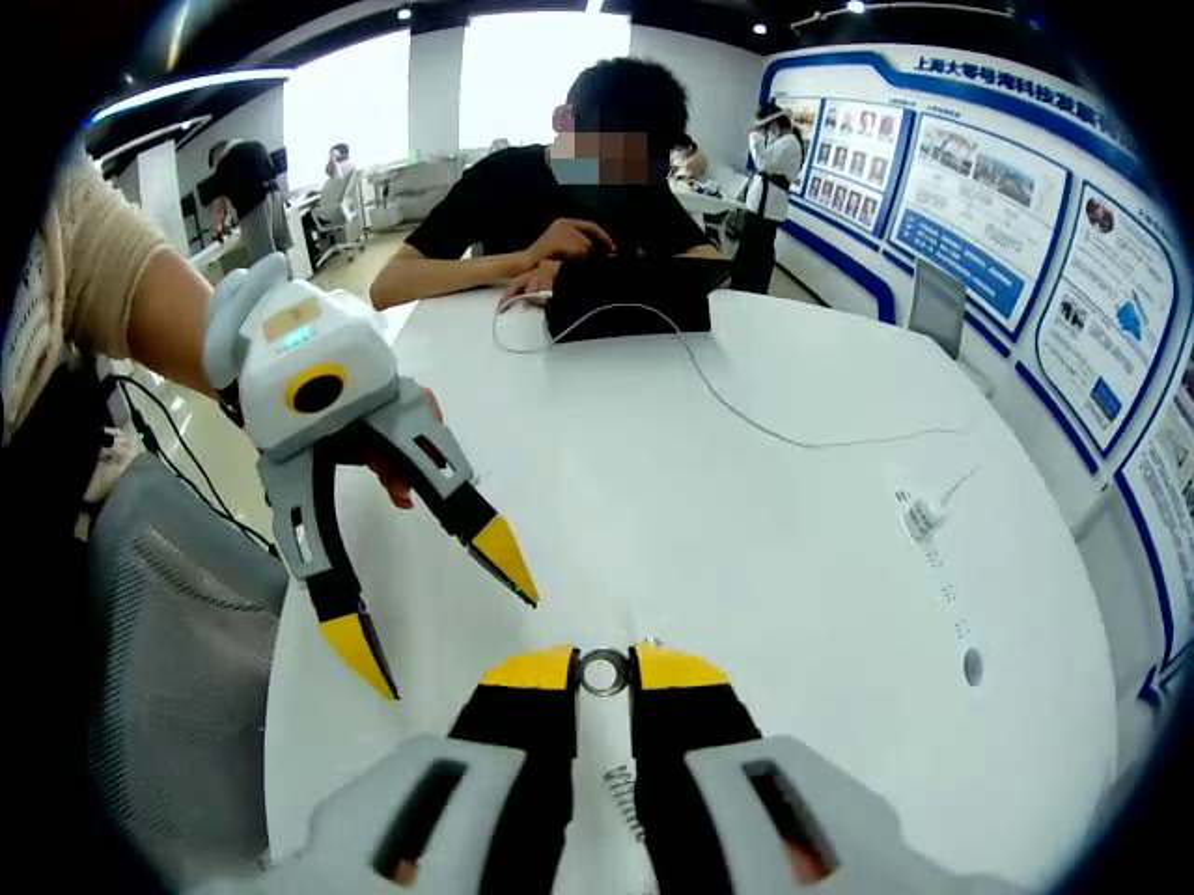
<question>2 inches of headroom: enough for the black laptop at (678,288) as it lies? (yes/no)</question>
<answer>No</answer>
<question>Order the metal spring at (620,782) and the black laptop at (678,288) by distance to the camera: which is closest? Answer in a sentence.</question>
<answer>The metal spring is closer to the camera.</answer>
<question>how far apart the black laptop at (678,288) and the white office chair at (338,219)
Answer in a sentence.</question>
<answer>The distance is about 140 inches.</answer>
